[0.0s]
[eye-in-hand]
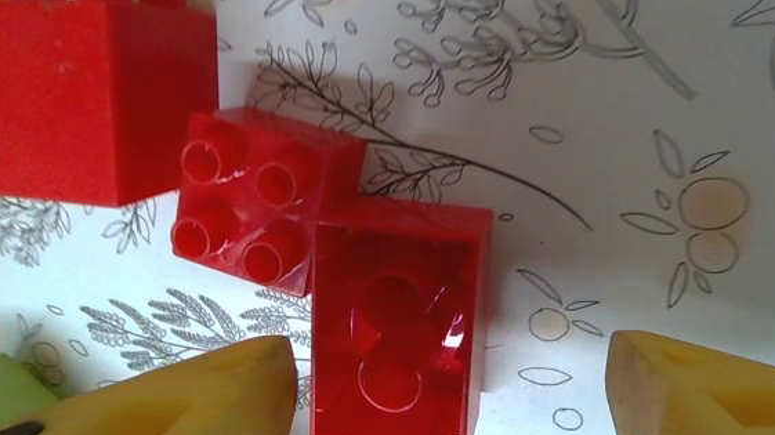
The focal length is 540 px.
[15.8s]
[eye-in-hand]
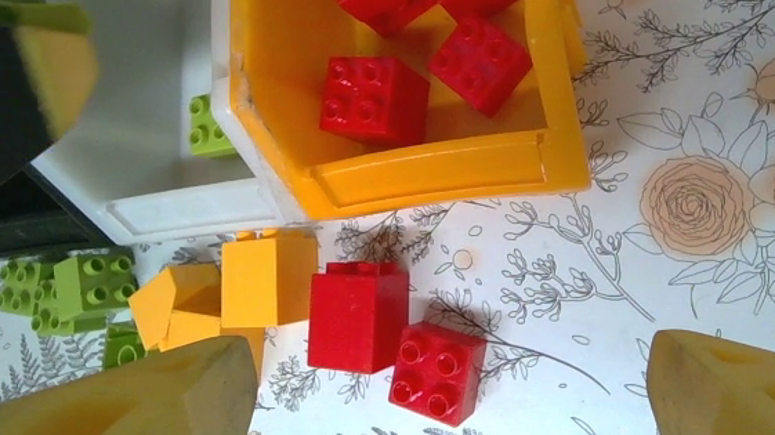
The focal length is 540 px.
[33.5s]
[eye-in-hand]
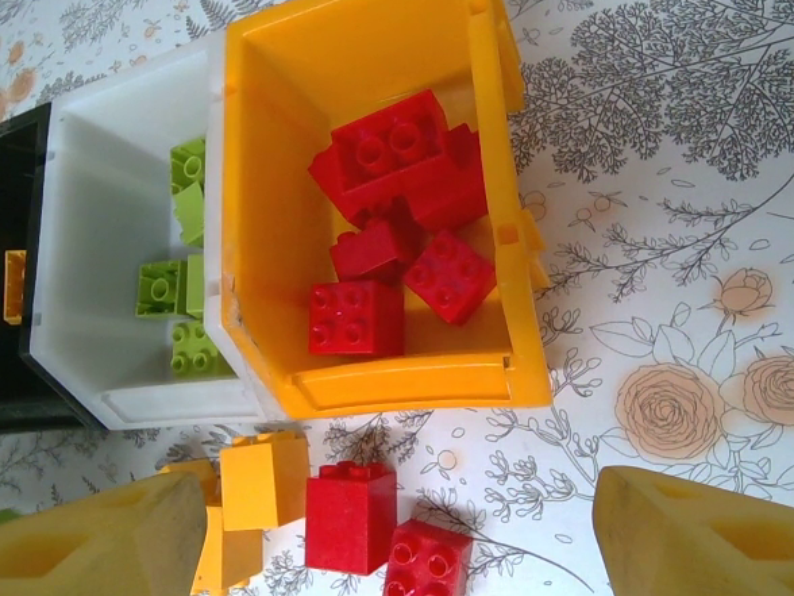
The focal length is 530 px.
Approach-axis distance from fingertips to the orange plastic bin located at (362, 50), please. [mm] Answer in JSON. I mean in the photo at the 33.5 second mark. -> {"value_mm": 200}
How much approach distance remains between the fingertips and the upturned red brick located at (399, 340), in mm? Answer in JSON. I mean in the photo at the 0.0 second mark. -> {"value_mm": 9}
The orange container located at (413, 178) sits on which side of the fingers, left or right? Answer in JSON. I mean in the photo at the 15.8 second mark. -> {"value": "left"}
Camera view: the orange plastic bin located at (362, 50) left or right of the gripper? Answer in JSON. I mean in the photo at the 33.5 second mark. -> {"value": "left"}
